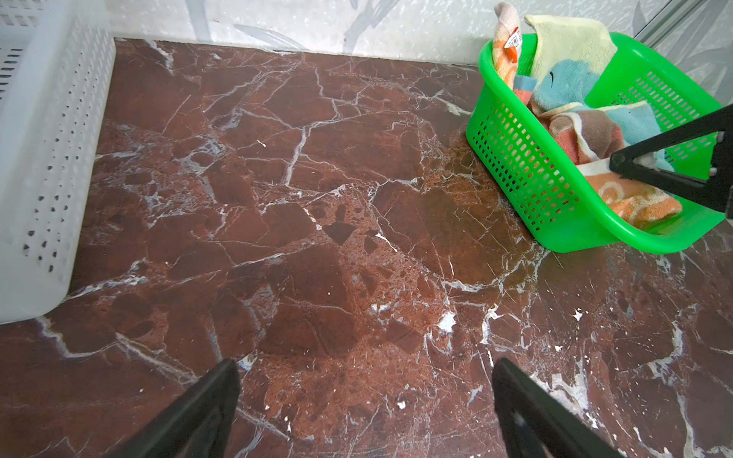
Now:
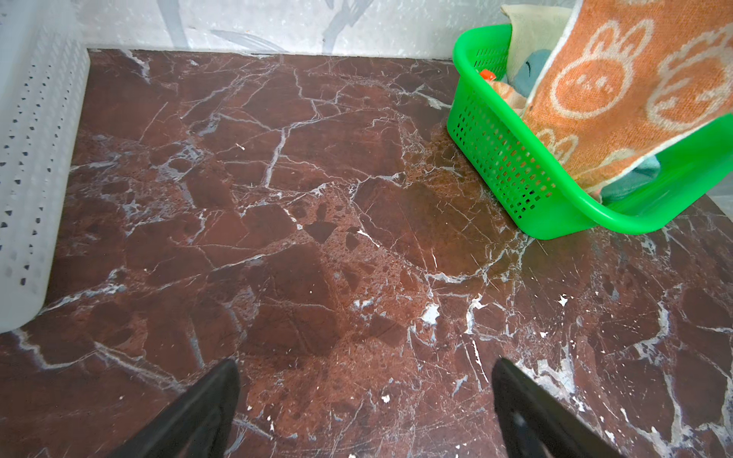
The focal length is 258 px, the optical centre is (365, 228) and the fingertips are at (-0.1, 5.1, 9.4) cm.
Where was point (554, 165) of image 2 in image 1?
[579, 178]
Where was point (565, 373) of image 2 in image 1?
[579, 389]
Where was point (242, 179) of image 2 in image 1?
[263, 176]
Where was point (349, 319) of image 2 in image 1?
[367, 323]
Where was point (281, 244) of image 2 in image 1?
[300, 243]
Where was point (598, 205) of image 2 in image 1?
[621, 221]
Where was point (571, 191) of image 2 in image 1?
[595, 205]
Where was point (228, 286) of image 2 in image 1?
[247, 284]
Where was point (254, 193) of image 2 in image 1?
[275, 191]
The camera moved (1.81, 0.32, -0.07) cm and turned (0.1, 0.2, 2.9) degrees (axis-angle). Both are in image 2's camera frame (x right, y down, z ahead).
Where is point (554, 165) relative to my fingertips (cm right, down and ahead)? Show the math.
Same point in image 1: (579, 178)
Lens distortion: small
With the camera's turn undone = (579, 178) rotated by (-0.1, -0.2, -2.9) degrees = (575, 168)
Shift in x = 575 - 554 = 21 px
Pixels from centre = 575 - 365 = 210 px
Depth = (focal length * move right - pixels from centre * move ahead) / shift = (258 * 1.81 - 210 * (-0.07)) / 21 = (466.98 - (-14.7)) / 21 = 481.68 / 21 = 22.9 cm
Right of the camera ~ 16.9 cm
Down from the camera ~ -5.3 cm
From the fingertips = (right, down, depth) - fingertips = (16.9, -5.3, 22.9) - (-0.1, 5.1, 9.4) = (17.0, -10.4, 13.5) cm
Would the fingertips close on that exact spot? no
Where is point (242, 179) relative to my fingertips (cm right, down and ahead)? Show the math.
Same point in image 1: (263, 176)
Lens distortion: small
With the camera's turn undone = (263, 176) rotated by (-0.1, -0.2, -2.9) degrees = (259, 182)
Shift in x = 259 - 242 = 17 px
Pixels from centre = 259 - 365 = -106 px
Depth = (focal length * move right - pixels from centre * move ahead) / shift = (258 * 1.81 - (-106) * (-0.07)) / 17 = (466.98 - 7.42) / 17 = 459.56 / 17 = 27.0 cm
Right of the camera ~ -12.9 cm
Down from the camera ~ -4.8 cm
From the fingertips = (right, down, depth) - fingertips = (-12.9, -4.8, 27.0) - (-0.1, 5.1, 9.4) = (-12.8, -9.9, 17.6) cm
Would the fingertips close on that exact spot? no
